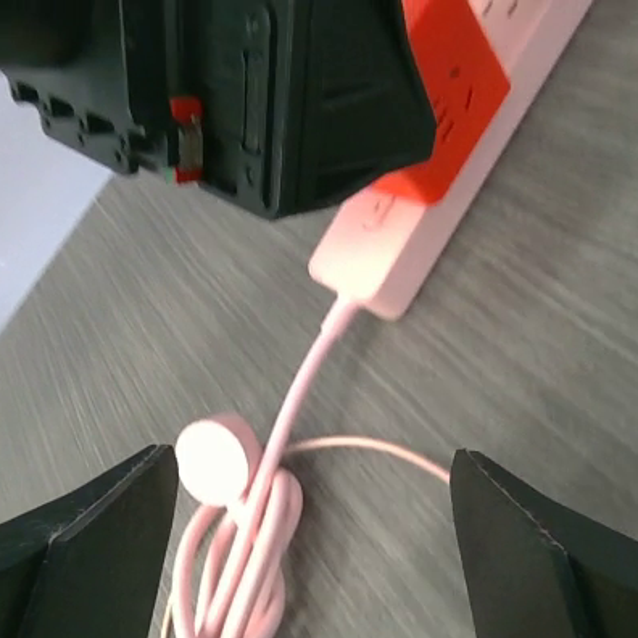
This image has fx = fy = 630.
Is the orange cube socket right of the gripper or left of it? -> right
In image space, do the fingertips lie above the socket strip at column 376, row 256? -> no
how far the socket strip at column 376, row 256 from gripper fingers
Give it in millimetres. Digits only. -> 133
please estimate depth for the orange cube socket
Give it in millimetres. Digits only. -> 227
